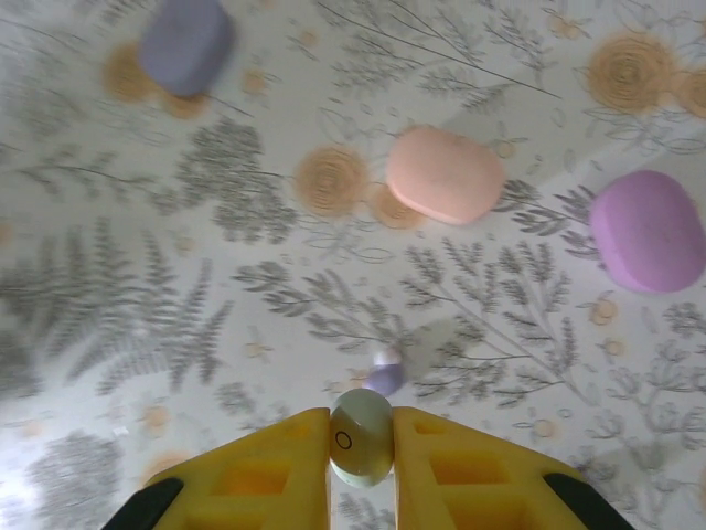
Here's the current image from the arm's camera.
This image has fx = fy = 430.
Q1. If the lilac case seen at (645, 223) swapped spots with whatever lies at the centre of the frame, would the lilac case seen at (645, 223) head right or left?
A1. left

Q2. From the middle of the image, which direction, left or right, should a sideways sweep go so that it reaches the border having never met the lilac case seen at (645, 223)?
A2. left

